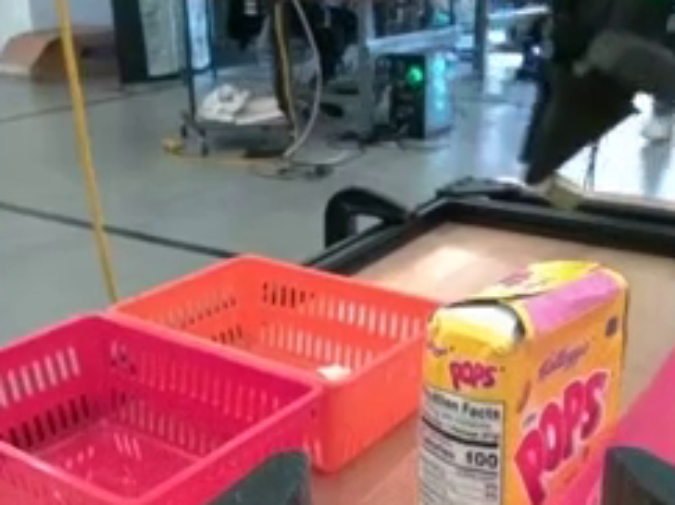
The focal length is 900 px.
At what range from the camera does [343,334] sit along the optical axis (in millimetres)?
502

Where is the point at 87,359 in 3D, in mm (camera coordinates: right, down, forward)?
(-124, 54, 449)

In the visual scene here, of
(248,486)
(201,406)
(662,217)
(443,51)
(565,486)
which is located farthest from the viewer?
(443,51)

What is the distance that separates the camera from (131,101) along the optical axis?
5359 mm

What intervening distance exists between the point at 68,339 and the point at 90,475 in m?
0.069

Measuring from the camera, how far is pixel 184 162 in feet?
14.291

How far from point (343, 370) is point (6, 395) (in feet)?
0.577

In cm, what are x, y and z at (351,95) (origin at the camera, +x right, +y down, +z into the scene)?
(7.5, -78.2, 461.0)

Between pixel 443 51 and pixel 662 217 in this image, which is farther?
pixel 443 51

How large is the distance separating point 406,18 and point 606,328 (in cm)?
444.6

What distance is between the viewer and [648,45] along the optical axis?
0.469m

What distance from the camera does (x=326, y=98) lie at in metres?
4.597

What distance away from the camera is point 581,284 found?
0.299 meters

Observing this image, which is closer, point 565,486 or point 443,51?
point 565,486

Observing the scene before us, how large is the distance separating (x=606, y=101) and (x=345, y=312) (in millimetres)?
197

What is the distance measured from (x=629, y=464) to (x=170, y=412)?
35.9cm

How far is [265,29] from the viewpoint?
14.608ft

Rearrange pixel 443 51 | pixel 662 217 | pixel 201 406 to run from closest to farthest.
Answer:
pixel 201 406
pixel 662 217
pixel 443 51

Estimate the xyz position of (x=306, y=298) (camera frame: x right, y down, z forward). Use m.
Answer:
(-0.017, 0.027, 0.517)

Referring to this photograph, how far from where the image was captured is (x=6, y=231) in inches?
136.07

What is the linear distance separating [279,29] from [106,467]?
12.511ft

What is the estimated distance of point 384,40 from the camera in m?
4.419
